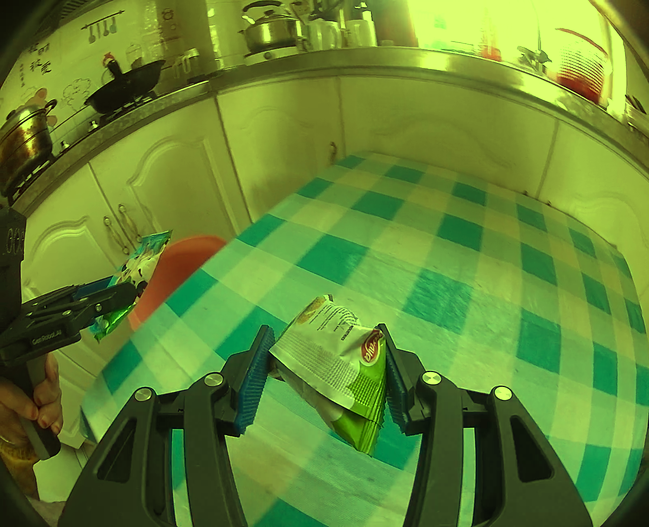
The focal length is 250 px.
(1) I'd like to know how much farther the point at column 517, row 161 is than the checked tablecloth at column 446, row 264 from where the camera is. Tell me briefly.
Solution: The point at column 517, row 161 sits 6.8cm further back.
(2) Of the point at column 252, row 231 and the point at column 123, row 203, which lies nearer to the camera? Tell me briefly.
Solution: The point at column 252, row 231 is closer.
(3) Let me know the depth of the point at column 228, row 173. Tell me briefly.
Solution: Close to 73.8cm.
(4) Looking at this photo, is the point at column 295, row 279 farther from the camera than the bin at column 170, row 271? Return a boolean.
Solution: false
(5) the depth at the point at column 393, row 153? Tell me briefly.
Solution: 43.7cm.
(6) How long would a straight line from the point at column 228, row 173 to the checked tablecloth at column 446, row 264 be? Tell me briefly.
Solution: About 74.0cm apart.
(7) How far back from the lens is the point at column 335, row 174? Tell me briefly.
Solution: Somewhere near 38.3cm.
